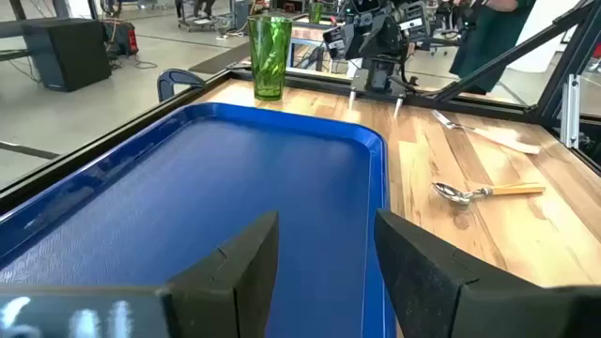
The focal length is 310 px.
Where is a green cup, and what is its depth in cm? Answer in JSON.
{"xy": [269, 28], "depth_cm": 58.9}
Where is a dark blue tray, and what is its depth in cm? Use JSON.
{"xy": [228, 162], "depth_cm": 43.1}
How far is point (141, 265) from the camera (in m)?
0.27
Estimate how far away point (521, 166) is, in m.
0.49
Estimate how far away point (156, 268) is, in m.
0.27
